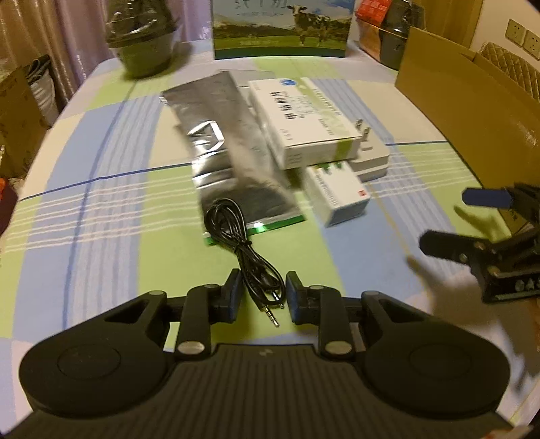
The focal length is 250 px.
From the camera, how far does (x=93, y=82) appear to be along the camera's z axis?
1.209 feet

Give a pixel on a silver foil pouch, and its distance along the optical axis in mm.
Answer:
[230, 149], 186 mm

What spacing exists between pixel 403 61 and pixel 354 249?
368 mm

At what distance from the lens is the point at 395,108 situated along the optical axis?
0.326 m

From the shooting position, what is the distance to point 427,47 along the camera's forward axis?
10.30 inches

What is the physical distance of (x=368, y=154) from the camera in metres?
0.219

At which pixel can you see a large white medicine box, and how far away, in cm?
[304, 118], 20.2 cm

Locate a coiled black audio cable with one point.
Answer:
[236,233]

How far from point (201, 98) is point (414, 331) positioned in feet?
0.721

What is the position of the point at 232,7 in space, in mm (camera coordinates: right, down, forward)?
(-57, -351, 317)

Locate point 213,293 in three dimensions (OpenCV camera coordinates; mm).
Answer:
(-22, 34, 104)

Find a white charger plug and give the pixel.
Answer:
(371, 155)

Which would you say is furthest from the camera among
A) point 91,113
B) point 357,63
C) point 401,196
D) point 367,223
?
point 357,63

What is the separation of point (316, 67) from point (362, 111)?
15.4cm

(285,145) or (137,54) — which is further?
(137,54)

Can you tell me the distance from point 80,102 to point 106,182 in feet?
0.830

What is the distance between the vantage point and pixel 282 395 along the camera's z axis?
44mm

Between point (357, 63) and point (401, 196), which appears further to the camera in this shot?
point (357, 63)

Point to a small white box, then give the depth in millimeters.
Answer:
(338, 196), 187 millimeters

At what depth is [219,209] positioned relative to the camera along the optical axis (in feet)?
0.597

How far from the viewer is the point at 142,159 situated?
24.1 cm

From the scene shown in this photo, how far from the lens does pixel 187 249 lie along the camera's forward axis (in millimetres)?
184
